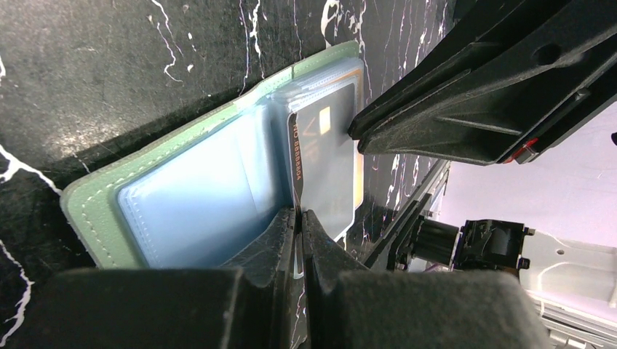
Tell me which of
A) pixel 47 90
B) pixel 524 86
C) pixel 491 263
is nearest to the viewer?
pixel 47 90

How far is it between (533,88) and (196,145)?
15.2 centimetres

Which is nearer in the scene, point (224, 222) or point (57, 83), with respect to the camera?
point (57, 83)

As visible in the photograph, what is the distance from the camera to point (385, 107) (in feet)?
0.48

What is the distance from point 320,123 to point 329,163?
2.3 centimetres

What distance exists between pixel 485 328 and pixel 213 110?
0.300ft

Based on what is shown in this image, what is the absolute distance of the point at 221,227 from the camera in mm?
108

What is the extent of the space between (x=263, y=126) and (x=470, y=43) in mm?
99

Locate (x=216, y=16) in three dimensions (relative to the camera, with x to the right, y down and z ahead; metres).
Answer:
(-0.028, -0.053, 0.102)

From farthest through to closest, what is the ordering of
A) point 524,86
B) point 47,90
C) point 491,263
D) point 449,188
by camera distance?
1. point 449,188
2. point 491,263
3. point 524,86
4. point 47,90

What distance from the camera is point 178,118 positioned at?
9.8 cm

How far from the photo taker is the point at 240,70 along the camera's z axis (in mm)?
116

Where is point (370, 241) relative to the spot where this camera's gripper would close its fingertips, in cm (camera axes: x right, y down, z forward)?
(7.0, 4.6, 16.4)

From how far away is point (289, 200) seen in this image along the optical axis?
0.13m

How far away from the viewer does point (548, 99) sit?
141mm

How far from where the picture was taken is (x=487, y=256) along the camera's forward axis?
397 millimetres

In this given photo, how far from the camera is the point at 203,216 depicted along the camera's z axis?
10.0 cm

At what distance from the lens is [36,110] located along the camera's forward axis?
0.222 feet

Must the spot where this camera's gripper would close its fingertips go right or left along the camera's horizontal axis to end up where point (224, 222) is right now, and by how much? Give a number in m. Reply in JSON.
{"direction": "left", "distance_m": 0.025}

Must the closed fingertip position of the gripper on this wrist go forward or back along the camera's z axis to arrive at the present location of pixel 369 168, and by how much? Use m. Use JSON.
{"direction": "forward", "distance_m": 0.115}

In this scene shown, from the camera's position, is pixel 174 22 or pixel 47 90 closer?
pixel 47 90

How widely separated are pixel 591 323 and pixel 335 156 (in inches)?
31.78

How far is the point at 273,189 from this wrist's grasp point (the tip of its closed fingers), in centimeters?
2.7

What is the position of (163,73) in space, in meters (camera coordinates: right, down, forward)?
(-0.040, -0.030, 0.091)

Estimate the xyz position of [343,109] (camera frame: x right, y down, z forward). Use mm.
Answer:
(19, -32, 147)

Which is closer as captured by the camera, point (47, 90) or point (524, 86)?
point (47, 90)

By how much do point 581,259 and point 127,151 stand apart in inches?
18.21
